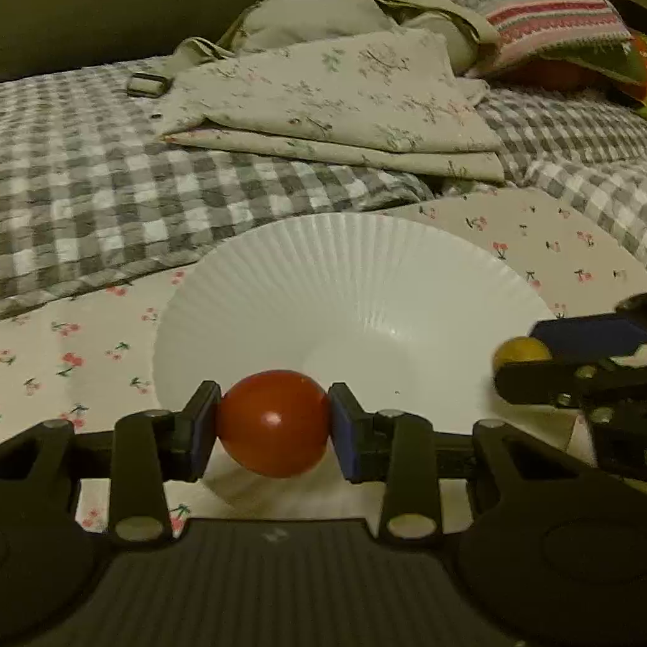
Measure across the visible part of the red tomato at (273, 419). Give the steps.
Real size ≈ 3.2 cm
Endpoints: (273, 370), (273, 477)
Apparent size = 477 − 370 = 107 px
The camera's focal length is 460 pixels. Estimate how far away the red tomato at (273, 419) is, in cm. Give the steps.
Distance = focal length × real size ÷ apparent size = 460 × 3.2 ÷ 107 = 13.8 cm
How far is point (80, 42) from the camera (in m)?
0.613
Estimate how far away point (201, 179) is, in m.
0.325
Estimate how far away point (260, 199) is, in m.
0.324
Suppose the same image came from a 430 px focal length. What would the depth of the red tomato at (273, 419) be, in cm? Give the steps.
Distance = focal length × real size ÷ apparent size = 430 × 3.2 ÷ 107 = 12.9 cm
